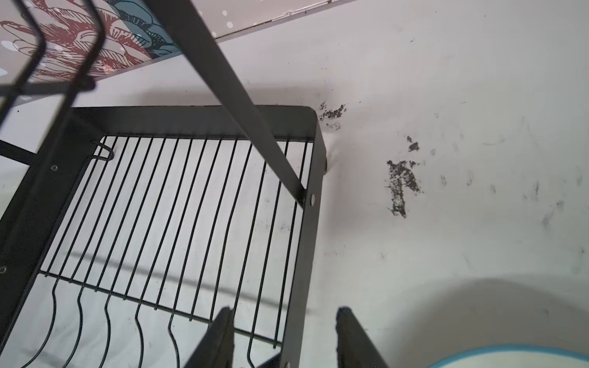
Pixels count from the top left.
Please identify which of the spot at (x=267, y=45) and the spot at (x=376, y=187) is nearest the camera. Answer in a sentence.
In the depth comparison of the spot at (x=267, y=45) and the spot at (x=376, y=187), the closer one is the spot at (x=376, y=187).
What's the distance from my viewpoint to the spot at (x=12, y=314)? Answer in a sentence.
The picture puts the spot at (x=12, y=314) at a depth of 0.239 m.
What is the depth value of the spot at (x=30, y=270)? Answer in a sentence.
The spot at (x=30, y=270) sits 0.249 m from the camera.
